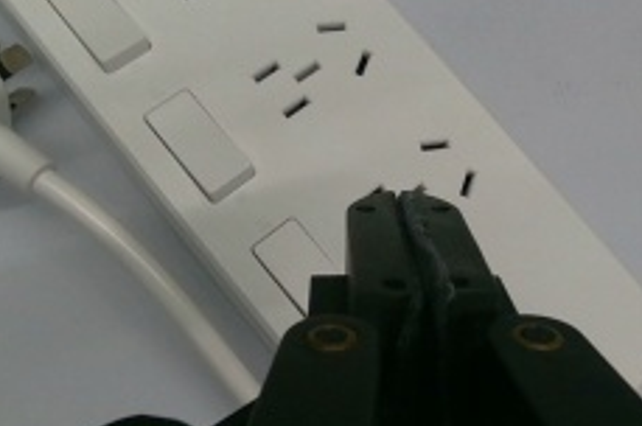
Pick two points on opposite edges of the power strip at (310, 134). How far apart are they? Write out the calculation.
Actual size ≈ 8.5 cm
Edges: (188, 243), (419, 38)
Apparent size = √((419 - 188)² + (243 - 38)²) = 309 px
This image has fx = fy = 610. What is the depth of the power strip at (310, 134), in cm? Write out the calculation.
Distance = focal length · actual size / apparent size = 610 · 8.5 / 309 = 16.8 cm
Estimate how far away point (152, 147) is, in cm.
15.3
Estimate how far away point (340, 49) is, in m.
0.168
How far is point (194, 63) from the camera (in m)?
0.160
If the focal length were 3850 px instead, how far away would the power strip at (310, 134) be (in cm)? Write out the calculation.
Distance = focal length · actual size / apparent size = 3850 · 8.5 / 309 = 105.9 cm
